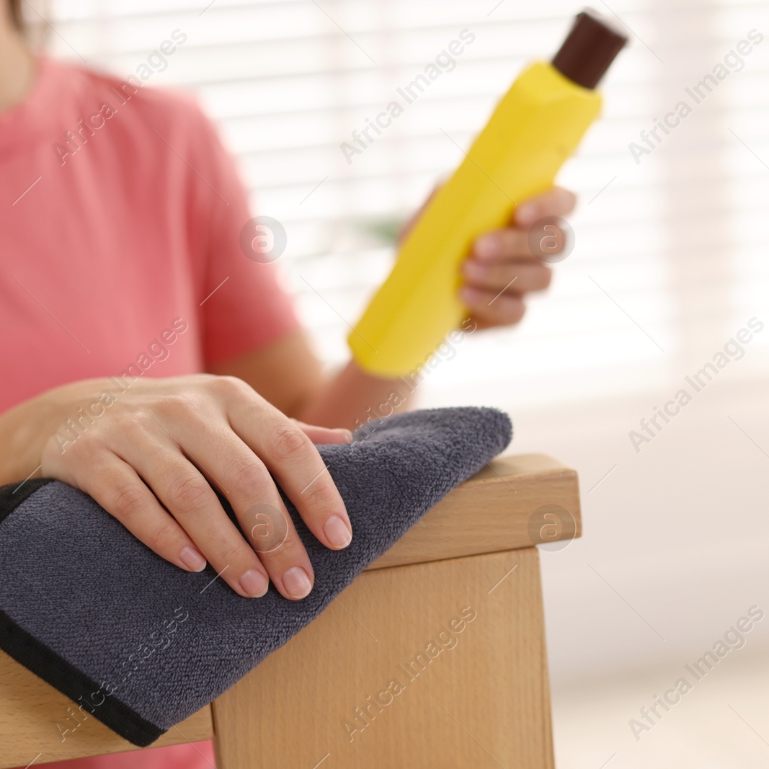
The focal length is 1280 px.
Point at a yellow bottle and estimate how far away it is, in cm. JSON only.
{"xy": [483, 199], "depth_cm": 72.4}
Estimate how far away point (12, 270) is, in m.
0.96
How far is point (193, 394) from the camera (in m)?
0.58
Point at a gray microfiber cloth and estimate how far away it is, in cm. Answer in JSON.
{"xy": [161, 607], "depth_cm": 53.7}
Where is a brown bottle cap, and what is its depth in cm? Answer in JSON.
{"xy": [588, 50], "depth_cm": 69.0}
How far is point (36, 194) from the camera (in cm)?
98.6
